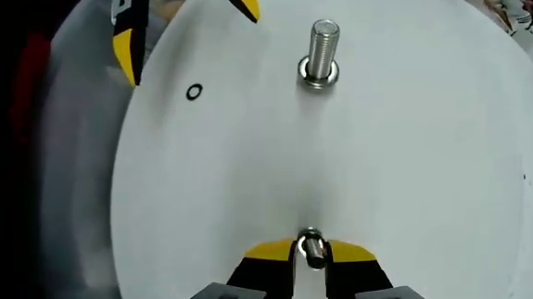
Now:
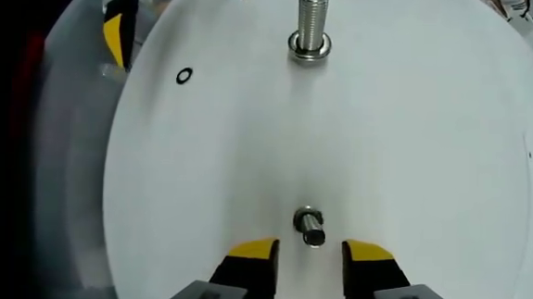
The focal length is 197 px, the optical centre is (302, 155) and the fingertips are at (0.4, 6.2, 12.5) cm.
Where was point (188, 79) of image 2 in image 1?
[198, 95]
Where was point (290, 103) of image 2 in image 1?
[298, 125]
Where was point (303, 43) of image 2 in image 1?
[312, 71]
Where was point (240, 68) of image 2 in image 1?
[251, 89]
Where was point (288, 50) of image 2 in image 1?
[298, 74]
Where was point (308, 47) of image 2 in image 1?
[317, 75]
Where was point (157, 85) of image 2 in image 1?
[166, 99]
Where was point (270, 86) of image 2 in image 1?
[279, 109]
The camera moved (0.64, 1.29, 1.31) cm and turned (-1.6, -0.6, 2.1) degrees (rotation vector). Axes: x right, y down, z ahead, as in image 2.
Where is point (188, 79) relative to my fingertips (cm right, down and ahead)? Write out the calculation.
Match in image 1: (198, 95)
Lens distortion: too large to triangulate
Depth by eye ≈ 15.3 cm
Right of the camera ≈ -10.8 cm
Down from the camera ≈ -7.3 cm
From the fingertips = (right, down, depth) - fingertips = (-10.8, -7.3, 15.3) - (0.4, 6.2, 12.5) = (-11.2, -13.5, 2.8) cm
Between the fingers? no
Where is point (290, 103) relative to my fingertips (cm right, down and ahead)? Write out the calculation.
Match in image 1: (298, 125)
Lens distortion: too large to triangulate
Depth by eye ≈ 14.8 cm
Right of the camera ≈ -0.9 cm
Down from the camera ≈ -4.1 cm
From the fingertips = (right, down, depth) - fingertips = (-0.9, -4.1, 14.8) - (0.4, 6.2, 12.5) = (-1.3, -10.3, 2.3) cm
Between the fingers? no
